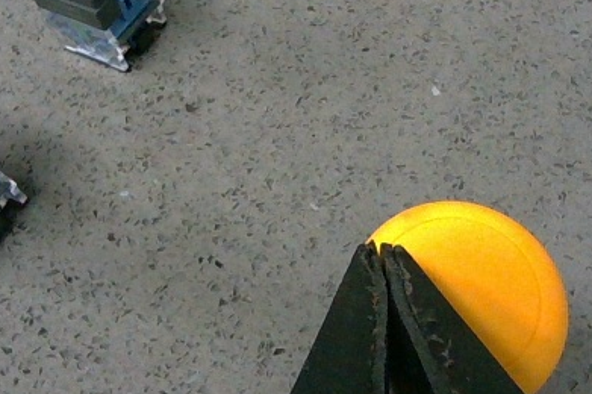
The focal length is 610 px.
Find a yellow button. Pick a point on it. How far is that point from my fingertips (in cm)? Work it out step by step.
Where the fingertips would meet: at (356, 264), depth: about 10.0 cm
Yellow button: at (488, 265), depth: about 10.8 cm
Ahead = object depth - fingertip depth = 10.8 - 10.0 = 0.8 cm
Right of the fingertips: about 2.4 cm
Down from the fingertips: about 0.2 cm
Distance = sqrt(ahead^2 + right^2 + down^2) = sqrt(0.8^2 + 2.4^2 + 0.2^2) = 2.5 cm
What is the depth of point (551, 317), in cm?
10.4
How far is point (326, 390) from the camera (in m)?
0.067
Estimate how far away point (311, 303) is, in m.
0.187
